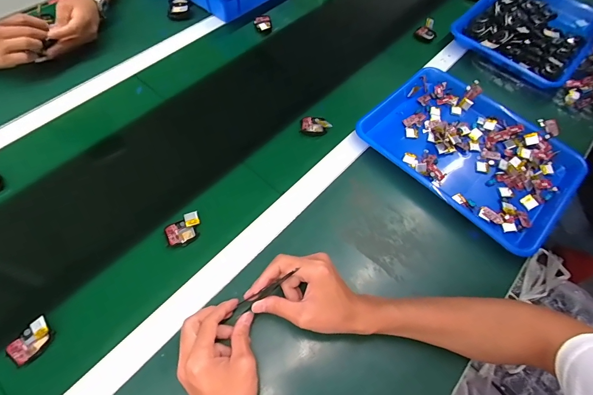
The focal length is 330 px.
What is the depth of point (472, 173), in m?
0.55
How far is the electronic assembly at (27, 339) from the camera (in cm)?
39.9
